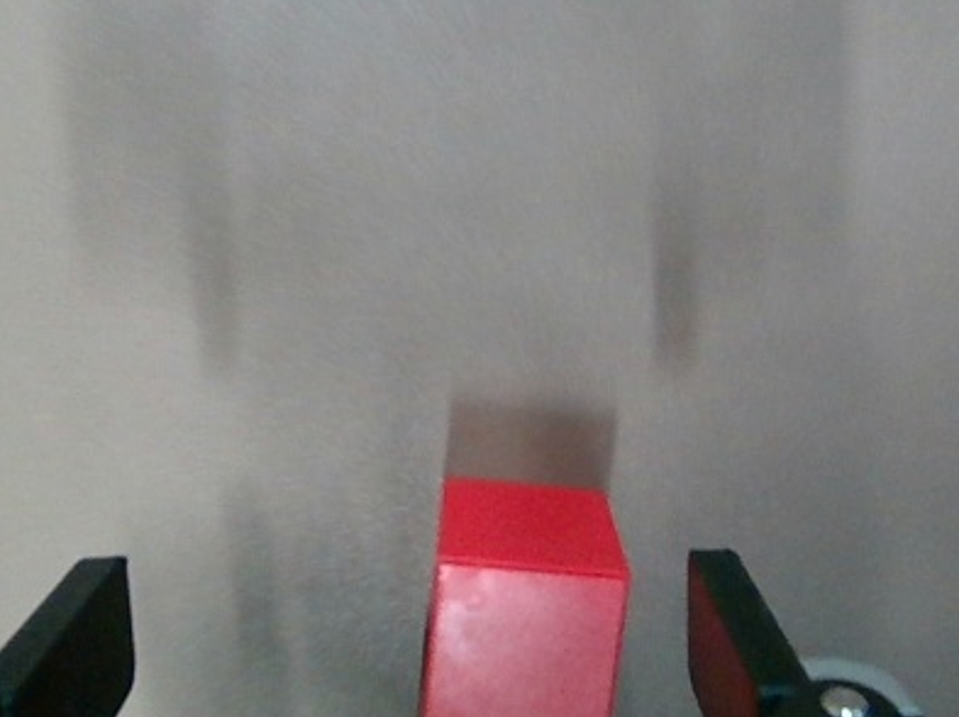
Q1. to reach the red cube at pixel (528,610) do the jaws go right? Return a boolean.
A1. true

